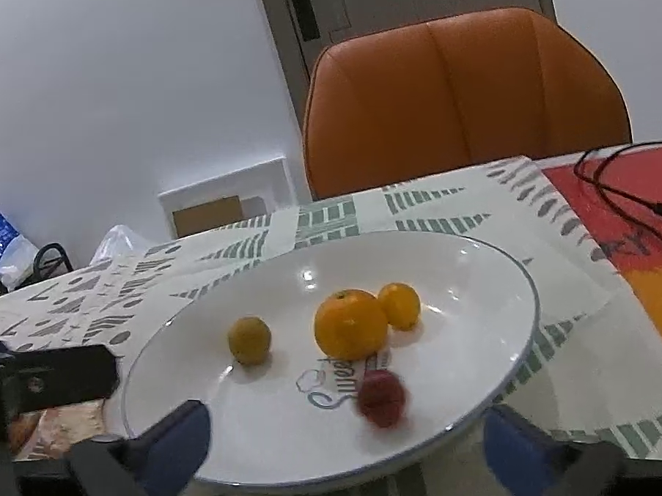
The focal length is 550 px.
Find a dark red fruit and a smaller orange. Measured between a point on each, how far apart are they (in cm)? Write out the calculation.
Dark red fruit: at (382, 398), depth ≈ 22.7 cm
Smaller orange: at (400, 303), depth ≈ 28.9 cm
Difference in the image plane ≈ 4.0 cm
Depth difference = 28.9 − 22.7 = 6.2 cm
Distance = √(difference in the image plane² + depth difference²) = √(4.0² + 6.2²) = 7.4 cm
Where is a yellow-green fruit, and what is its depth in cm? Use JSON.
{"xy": [250, 340], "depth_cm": 30.1}
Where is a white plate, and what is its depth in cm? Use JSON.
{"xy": [490, 265], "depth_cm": 27.6}
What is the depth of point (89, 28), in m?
1.540
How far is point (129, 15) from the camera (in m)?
1.529
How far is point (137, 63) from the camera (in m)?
1.600
